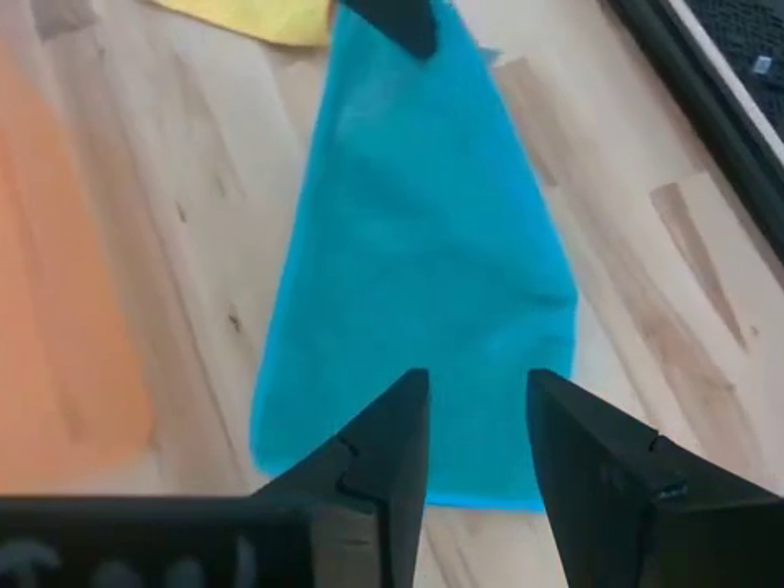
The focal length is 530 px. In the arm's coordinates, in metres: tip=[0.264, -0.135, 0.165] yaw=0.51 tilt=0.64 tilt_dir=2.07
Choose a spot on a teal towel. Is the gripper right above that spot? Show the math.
Teal towel: pixel (428, 285)
Spot straight below the gripper: (448, 424)
Offset right in the picture ≈ -0.010 m
Offset up in the picture ≈ 0.073 m
Picture right, in the arm's axes = (cos(yaw), sin(yaw)) = (cos(0.51), sin(0.51)) = (0.873, 0.488)
Picture up, in the arm's axes = (-sin(yaw), cos(yaw)) = (-0.488, 0.873)
Move = offset right · picture right + offset up · picture up = -0.010 · (0.873, 0.488) + 0.073 · (-0.488, 0.873) = (-0.044, 0.059) m
Goal = tip + move = (0.264, -0.135) + (-0.044, 0.059) = (0.220, -0.076) m
Distance to move = √((-0.044)² + 0.059²) = 0.074 m
Lined up (within 0.02 m)? 0.074 ≥ 0.02, so no
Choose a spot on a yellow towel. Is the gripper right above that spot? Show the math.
Yellow towel: pixel (293, 25)
Spot straight below the gripper: (448, 424)
Offset right in the picture ≈ -0.096 m
Offset up in the picture ≈ 0.244 m
Picture right, in the arm's axes = (cos(yaw), sin(yaw)) = (cos(0.51), sin(0.51)) = (0.873, 0.488)
Picture up, in the arm's axes = (-sin(yaw), cos(yaw)) = (-0.488, 0.873)
Move = offset right · picture right + offset up · picture up = -0.096 · (0.873, 0.488) + 0.244 · (-0.488, 0.873) = (-0.203, 0.166) m
Goal = tip + move = (0.264, -0.135) + (-0.203, 0.166) = (0.061, 0.031) m
Distance to move = √((-0.203)² + 0.166²) = 0.262 m
Lined up (within 0.02 m)? 0.262 ≥ 0.02, so no
